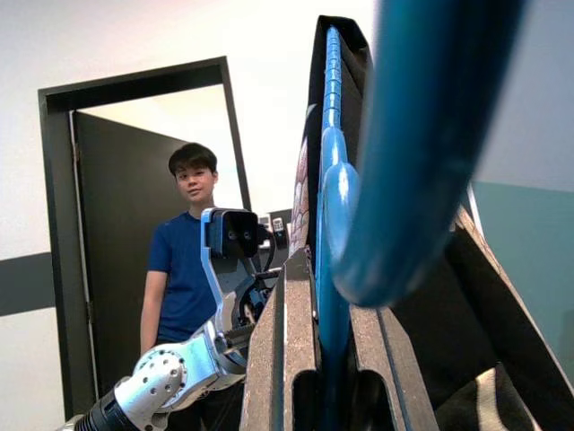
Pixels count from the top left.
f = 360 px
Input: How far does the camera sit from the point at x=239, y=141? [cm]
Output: I'd say 142.6 cm.
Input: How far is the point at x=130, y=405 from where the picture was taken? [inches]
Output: About 12.0 in from the camera.
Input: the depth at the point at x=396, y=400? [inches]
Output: 2.4 in.
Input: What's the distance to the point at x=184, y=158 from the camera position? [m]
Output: Depth: 1.183 m.
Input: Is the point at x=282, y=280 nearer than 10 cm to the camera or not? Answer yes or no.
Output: Yes
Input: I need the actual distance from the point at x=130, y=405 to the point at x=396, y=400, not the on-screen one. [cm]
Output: Looks like 31.8 cm.
